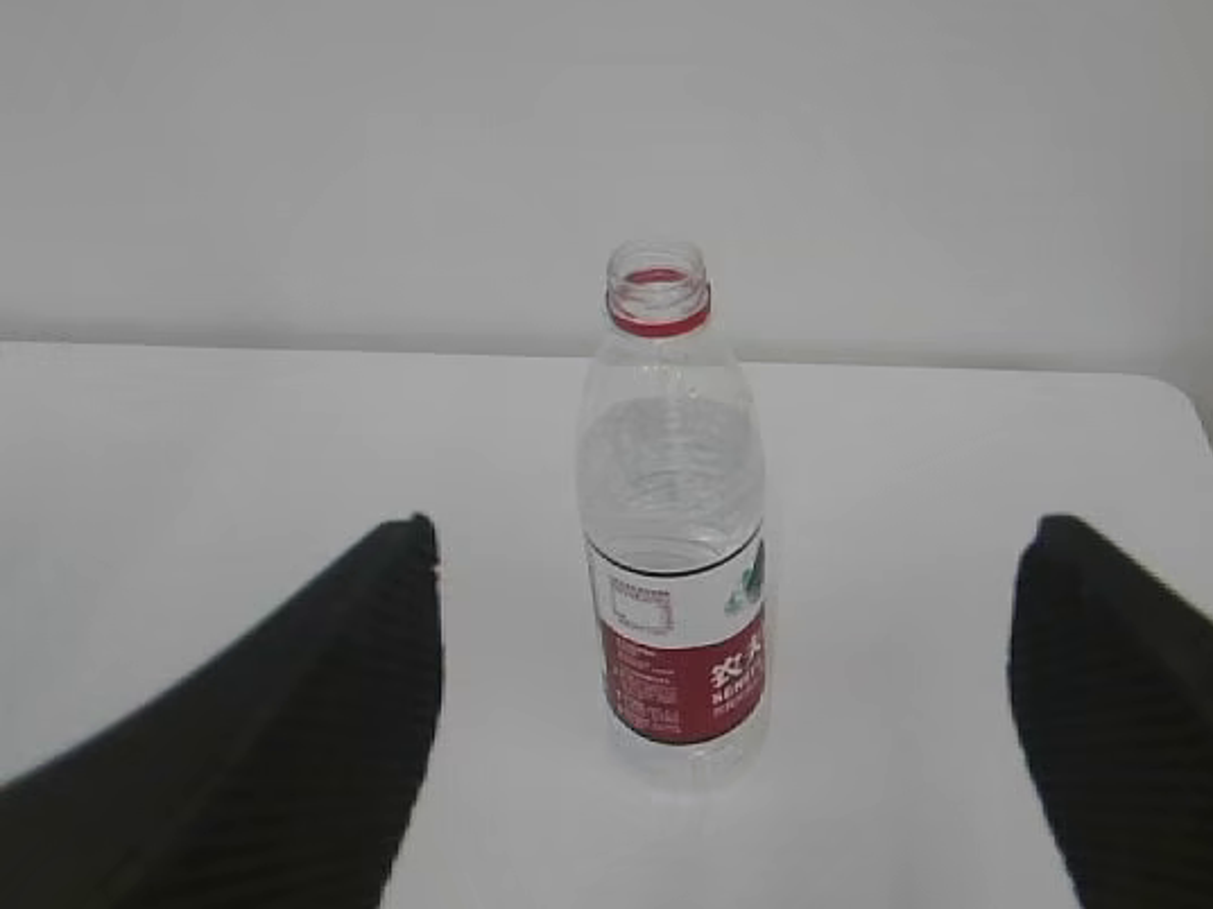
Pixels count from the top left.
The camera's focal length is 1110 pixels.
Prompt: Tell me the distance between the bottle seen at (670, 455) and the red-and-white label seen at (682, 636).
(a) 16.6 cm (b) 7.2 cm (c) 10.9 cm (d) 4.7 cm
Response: b

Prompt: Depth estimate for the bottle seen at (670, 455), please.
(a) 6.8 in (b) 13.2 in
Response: b

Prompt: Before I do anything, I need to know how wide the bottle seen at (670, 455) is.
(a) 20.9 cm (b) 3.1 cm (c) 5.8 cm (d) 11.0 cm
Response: c

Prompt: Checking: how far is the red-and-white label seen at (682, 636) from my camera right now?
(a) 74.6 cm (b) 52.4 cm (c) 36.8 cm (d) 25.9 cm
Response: c

